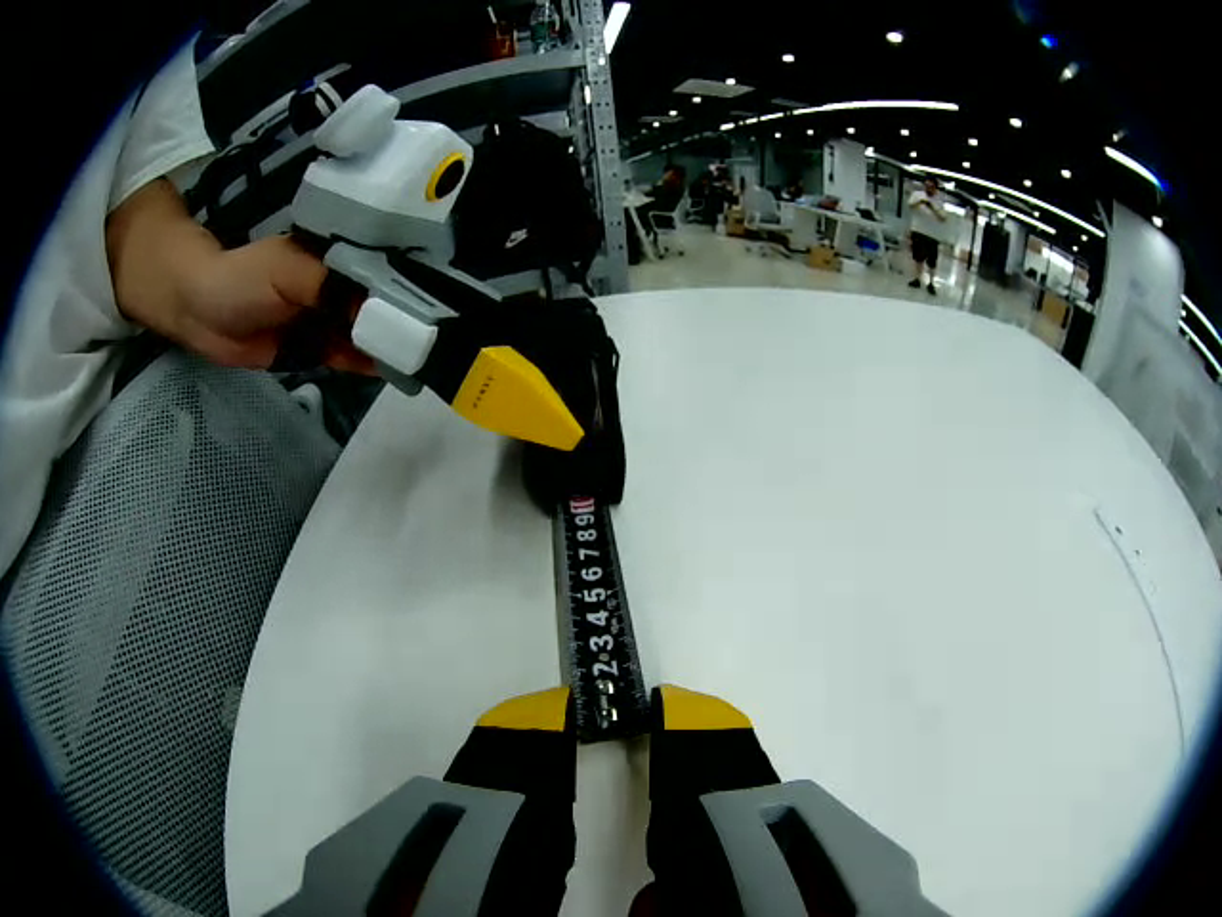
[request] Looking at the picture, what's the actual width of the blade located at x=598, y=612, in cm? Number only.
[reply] 2.5
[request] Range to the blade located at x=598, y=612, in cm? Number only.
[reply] 14.2
